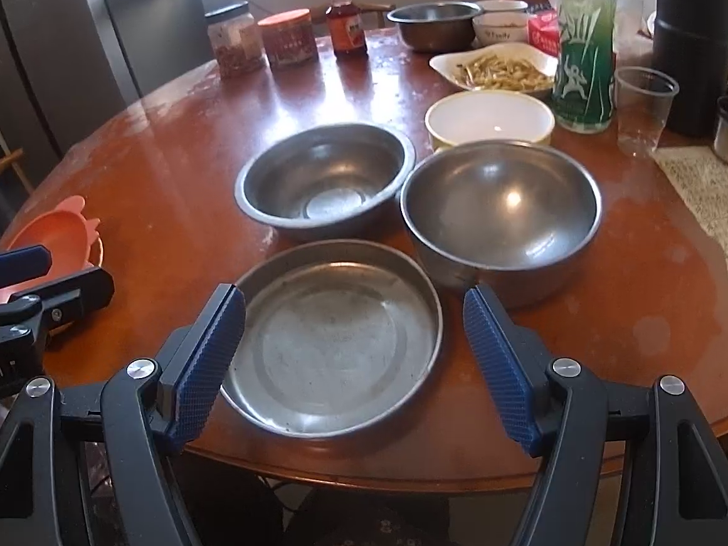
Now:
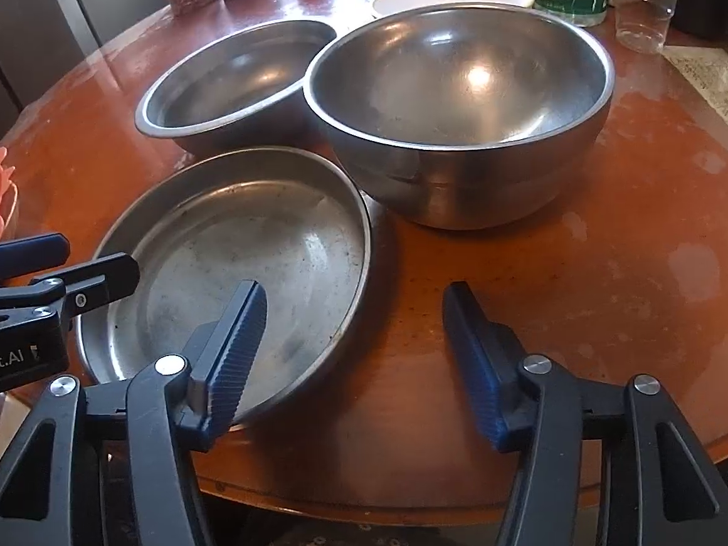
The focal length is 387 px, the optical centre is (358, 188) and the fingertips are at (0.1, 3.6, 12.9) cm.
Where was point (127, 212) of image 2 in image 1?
[239, 282]
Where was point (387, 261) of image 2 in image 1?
[445, 326]
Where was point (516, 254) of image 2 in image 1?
[532, 323]
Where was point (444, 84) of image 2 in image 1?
[489, 204]
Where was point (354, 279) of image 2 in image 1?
[427, 339]
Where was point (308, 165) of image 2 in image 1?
[388, 256]
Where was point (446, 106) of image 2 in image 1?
[489, 221]
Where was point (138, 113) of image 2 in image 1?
[237, 195]
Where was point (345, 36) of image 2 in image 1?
[422, 163]
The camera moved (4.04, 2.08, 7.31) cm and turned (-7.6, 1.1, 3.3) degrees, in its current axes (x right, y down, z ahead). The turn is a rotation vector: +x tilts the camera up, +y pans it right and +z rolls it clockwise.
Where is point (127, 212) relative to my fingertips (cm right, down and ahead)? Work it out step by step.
Match in image 1: (239, 282)
Lens distortion: too large to triangulate
Depth ≈ 17.6 cm
Right of the camera ≈ -12.0 cm
Down from the camera ≈ 1.3 cm
Offset = (right, down, depth) − fingertips = (-12.0, 1.3, 17.6) − (0.1, 3.6, 12.9) = (-12.1, -2.3, 4.7) cm
Would closing now pinch that exact spot? no
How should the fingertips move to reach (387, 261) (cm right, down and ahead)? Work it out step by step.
Match in image 1: (445, 326)
Lens distortion: too large to triangulate
Depth ≈ 15.4 cm
Right of the camera = (x − centre x) × depth ÷ focal length = (387 − 358) × 15.4 ÷ 387 = 1.2 cm
Down from the camera = (y − centre y) × depth ÷ focal length = (261 − 188) × 15.4 ÷ 387 = 2.9 cm
Offset = (right, down, depth) − fingertips = (1.2, 2.9, 15.4) − (0.1, 3.6, 12.9) = (1.1, -0.7, 2.5) cm
Would closing now pinch that exact spot? no
